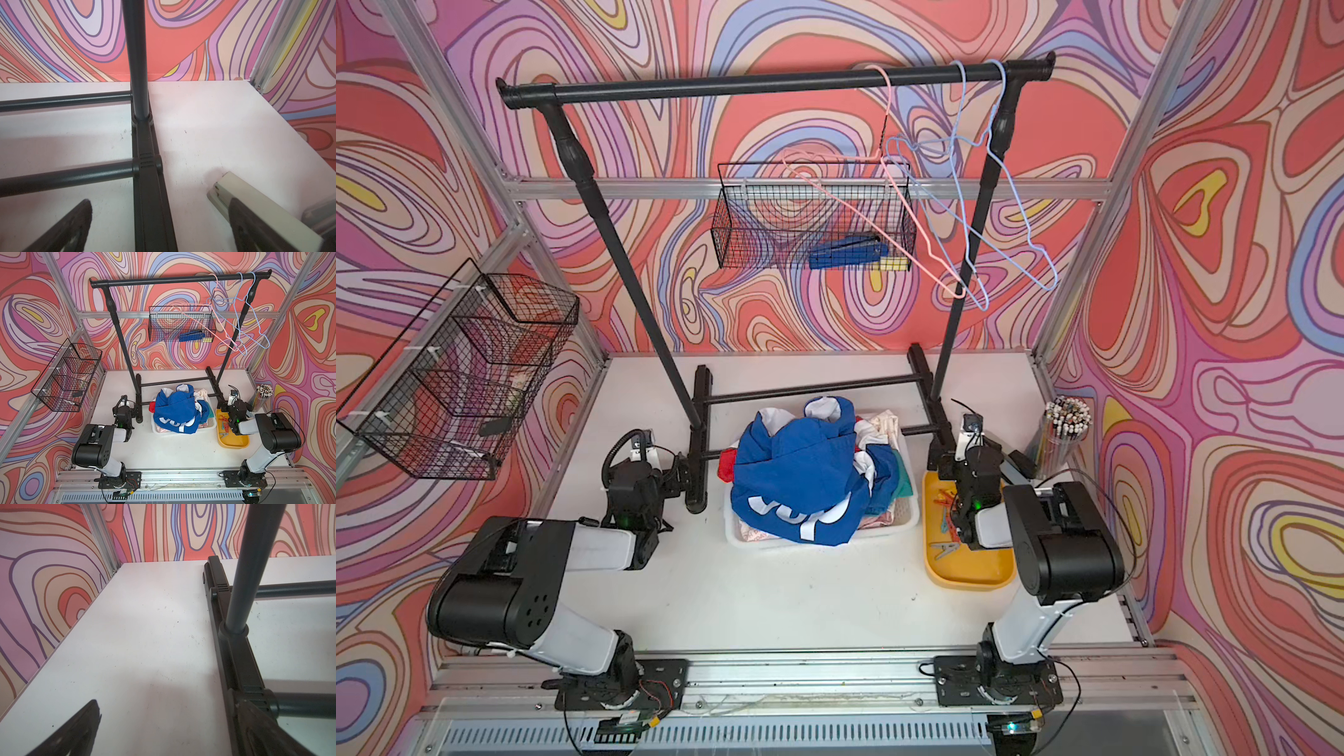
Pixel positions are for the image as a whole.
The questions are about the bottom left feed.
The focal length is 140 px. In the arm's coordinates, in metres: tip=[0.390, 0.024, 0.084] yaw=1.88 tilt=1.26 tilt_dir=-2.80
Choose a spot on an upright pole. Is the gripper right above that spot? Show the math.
Upright pole: at (248, 569)
Where the gripper would land: (174, 733)
Gap right in the picture ~ 0.068 m
Gap up in the picture ~ 0.076 m
Picture right, in the arm's axes = (cos(yaw), sin(yaw)) = (cos(1.88), sin(1.88)) = (-0.304, 0.953)
Picture up, in the arm's axes = (-sin(yaw), cos(yaw)) = (-0.953, -0.304)
Move = gap right * picture right + gap up * picture up = 0.068 * (-0.304, 0.953) + 0.076 * (-0.953, -0.304) = (-0.093, 0.042) m
New position = tip + move = (0.390, 0.024) + (-0.093, 0.042) = (0.297, 0.066) m
Length of the move = sqrt((-0.093)**2 + 0.042**2) = 0.102 m
Lined up (within 0.02 m)? 0.102 >= 0.02, so no
